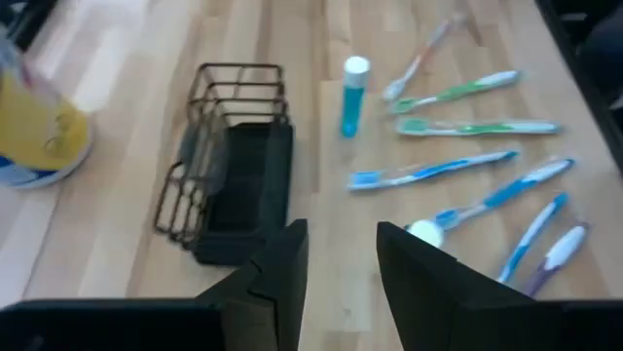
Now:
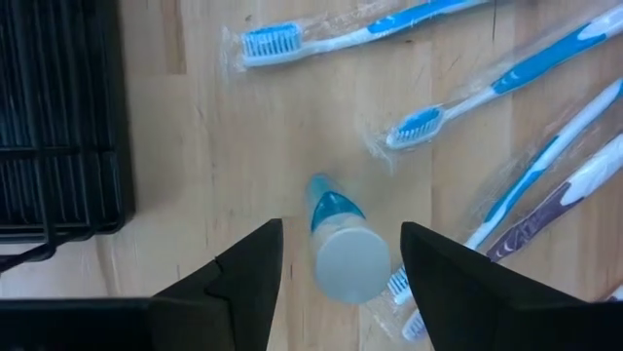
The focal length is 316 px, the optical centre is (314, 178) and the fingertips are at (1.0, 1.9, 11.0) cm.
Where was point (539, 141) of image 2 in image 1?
[520, 232]
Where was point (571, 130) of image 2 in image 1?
[536, 224]
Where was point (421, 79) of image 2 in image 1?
[442, 199]
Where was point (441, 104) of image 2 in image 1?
[456, 211]
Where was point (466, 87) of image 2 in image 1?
[468, 204]
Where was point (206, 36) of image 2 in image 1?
[331, 178]
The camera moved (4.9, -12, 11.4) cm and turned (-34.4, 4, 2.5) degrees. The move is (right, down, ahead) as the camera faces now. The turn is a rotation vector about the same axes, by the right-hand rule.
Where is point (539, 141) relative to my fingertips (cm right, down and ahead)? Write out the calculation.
Match in image 1: (520, 232)
Lens distortion: small
With the camera's turn undone = (520, 232) rotated by (34.4, -4, -2.5) degrees = (504, 25)
Disparity in y = 25 − 141 = -116 px
Pixels from centre = 25 − 178 = -153 px
Depth = (focal length × move down − pixels from centre × move ahead) ÷ disparity = (316 × (-12) − (-153) × 11.4) ÷ (-116) = (-3792 − (-1744.2)) ÷ (-116) = -2047.8 ÷ (-116) = 17.7 cm
Right of the camera ≈ 12.8 cm
Down from the camera ≈ -2.1 cm
From the fingertips = (right, down, depth) − fingertips = (12.8, -2.1, 17.7) − (1.0, 1.9, 11.0) = (11.8, -4.0, 6.7) cm
If I closed now, would that point be between the fingertips? no
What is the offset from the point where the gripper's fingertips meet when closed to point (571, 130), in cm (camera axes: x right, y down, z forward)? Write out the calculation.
Match in image 1: (536, 224)
Lens distortion: small
With the camera's turn undone = (536, 224) rotated by (34.4, -4, -2.5) degrees = (524, 15)
Disparity in y = 15 − 130 = -115 px
Pixels from centre = 15 − 178 = -163 px
Depth = (focal length × move down − pixels from centre × move ahead) ÷ disparity = (316 × (-12) − (-163) × 11.4) ÷ (-115) = (-3792 − (-1858.2)) ÷ (-115) = -1933.8 ÷ (-115) = 16.8 cm
Right of the camera ≈ 13.9 cm
Down from the camera ≈ -2.6 cm
From the fingertips = (right, down, depth) − fingertips = (13.9, -2.6, 16.8) − (1.0, 1.9, 11.0) = (12.9, -4.5, 5.8) cm
If I closed now, would that point be between the fingertips? no
